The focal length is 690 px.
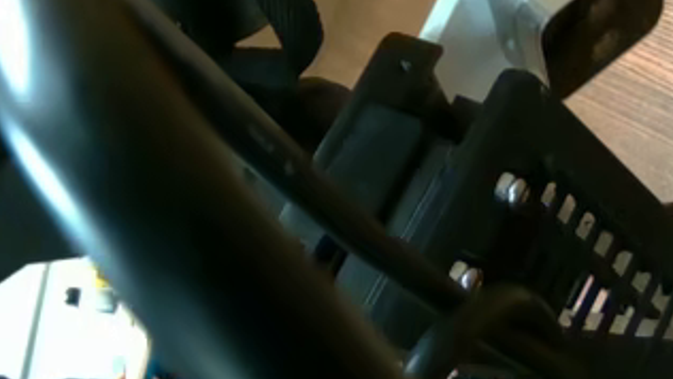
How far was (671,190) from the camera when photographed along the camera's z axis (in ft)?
1.07

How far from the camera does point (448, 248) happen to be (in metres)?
0.13

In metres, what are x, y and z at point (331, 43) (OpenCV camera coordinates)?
(-0.004, -0.173, 0.832)

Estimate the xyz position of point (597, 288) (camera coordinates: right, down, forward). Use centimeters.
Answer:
(5.0, 1.9, 13.0)

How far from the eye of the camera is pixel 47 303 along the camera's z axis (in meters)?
2.60

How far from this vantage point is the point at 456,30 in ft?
0.56

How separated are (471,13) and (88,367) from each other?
107.94 inches

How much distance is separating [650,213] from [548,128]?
0.03 metres

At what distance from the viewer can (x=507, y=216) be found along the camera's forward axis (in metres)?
0.13

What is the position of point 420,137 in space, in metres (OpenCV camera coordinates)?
(0.018, -0.011, 0.143)

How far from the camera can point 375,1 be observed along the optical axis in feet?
2.39

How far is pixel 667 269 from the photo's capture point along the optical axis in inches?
5.04

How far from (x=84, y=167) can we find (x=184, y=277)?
0.01m

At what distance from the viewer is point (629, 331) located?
127 mm

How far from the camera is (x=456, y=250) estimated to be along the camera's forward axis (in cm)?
13.3

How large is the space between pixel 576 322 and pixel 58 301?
271.1 centimetres
